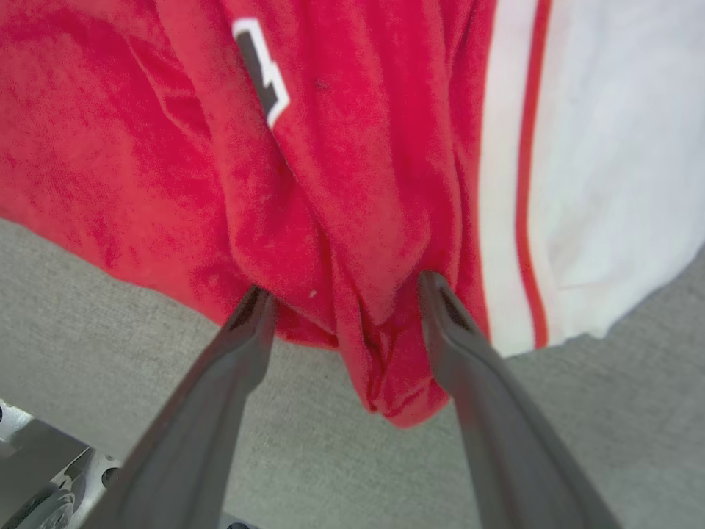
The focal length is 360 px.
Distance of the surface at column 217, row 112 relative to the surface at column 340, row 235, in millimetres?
Roughly 48 mm.
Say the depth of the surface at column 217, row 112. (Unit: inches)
Looks like 3.9 in.
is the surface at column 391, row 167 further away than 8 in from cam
nope
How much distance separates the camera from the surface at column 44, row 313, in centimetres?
The depth is 12.2 cm.
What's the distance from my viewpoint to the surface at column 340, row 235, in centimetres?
About 10.2 cm from the camera.
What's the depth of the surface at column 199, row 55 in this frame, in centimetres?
The surface at column 199, row 55 sits about 9.6 cm away.
